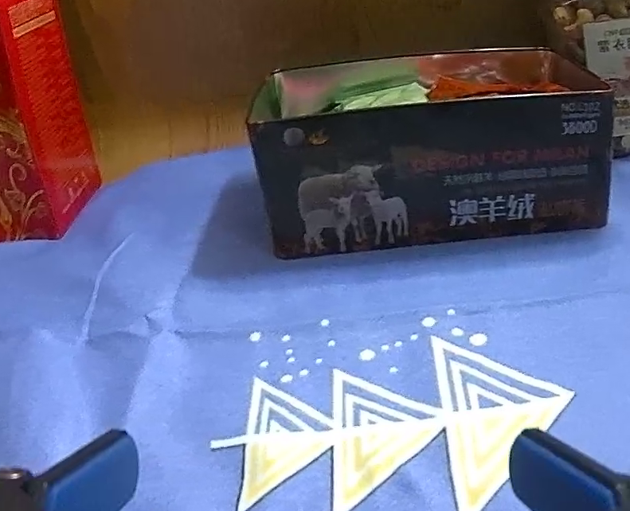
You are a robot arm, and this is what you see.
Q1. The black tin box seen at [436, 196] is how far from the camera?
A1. Roughly 316 millimeters

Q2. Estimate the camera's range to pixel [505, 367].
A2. Roughly 239 millimeters

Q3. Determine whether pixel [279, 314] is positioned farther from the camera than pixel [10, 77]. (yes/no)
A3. No

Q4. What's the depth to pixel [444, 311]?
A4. Roughly 272 millimeters

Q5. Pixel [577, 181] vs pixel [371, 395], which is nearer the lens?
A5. Pixel [371, 395]

